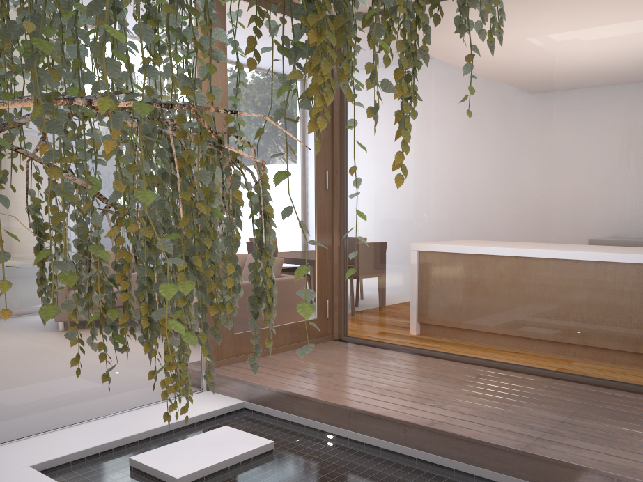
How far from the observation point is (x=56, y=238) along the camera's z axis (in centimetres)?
169

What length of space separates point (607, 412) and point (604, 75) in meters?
1.91

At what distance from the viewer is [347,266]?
4.75m

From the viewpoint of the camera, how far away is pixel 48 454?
321cm

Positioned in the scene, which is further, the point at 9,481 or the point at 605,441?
the point at 9,481

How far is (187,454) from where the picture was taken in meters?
3.04

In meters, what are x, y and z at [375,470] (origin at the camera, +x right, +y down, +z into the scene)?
(0.25, 1.08, 2.74)

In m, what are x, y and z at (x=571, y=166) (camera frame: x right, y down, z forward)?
(1.45, -0.46, 3.31)

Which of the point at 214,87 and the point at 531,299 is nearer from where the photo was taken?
the point at 214,87

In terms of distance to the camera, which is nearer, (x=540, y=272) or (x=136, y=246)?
(x=136, y=246)

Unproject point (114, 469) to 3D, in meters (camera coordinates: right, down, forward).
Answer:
(-0.92, 1.08, 3.06)

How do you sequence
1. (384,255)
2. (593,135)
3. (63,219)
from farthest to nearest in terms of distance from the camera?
(384,255) → (593,135) → (63,219)

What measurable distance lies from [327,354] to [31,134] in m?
2.12

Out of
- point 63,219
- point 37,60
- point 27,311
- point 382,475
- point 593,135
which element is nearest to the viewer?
point 37,60

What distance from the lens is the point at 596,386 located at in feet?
10.5

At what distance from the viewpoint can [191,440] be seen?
322 centimetres

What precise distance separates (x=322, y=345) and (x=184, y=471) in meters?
1.89

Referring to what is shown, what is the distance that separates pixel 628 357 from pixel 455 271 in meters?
1.33

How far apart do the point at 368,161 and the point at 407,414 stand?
2179 millimetres

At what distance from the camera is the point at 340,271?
4781 mm

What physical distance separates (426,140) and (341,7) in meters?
3.20

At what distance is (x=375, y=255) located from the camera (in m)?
4.52

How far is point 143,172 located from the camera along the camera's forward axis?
0.72 metres
